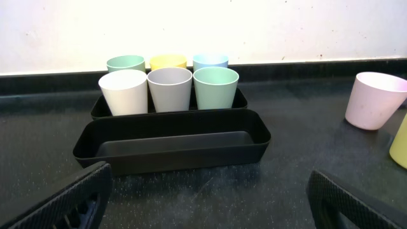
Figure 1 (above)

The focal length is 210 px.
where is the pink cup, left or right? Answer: right
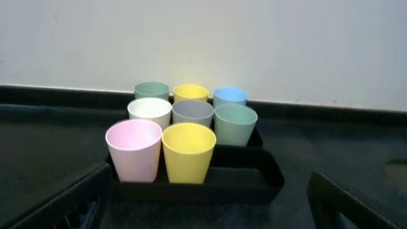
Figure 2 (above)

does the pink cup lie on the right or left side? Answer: left
